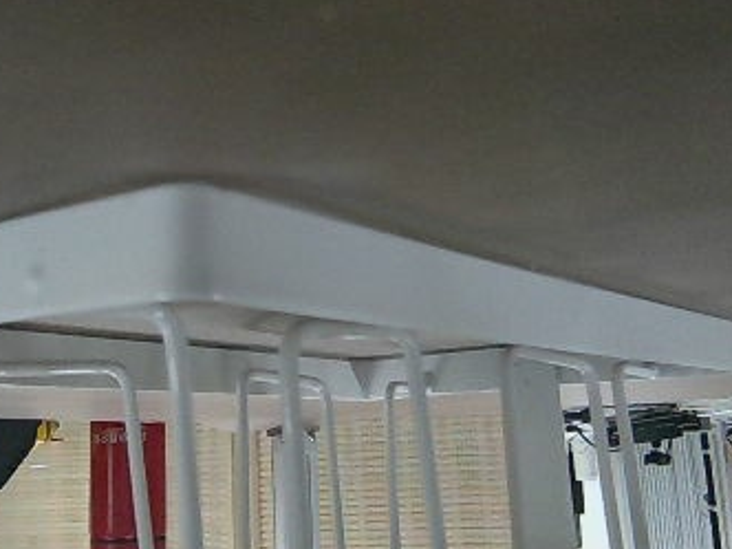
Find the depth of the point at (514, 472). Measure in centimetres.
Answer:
About 26.1 centimetres.
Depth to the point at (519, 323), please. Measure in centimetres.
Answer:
About 19.0 centimetres.
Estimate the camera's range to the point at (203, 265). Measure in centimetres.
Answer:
About 12.1 centimetres.
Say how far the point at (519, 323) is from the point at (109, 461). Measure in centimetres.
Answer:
About 69.5 centimetres.
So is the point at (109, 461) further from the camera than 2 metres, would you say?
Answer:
No.
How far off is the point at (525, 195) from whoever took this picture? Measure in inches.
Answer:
About 5.6 inches.
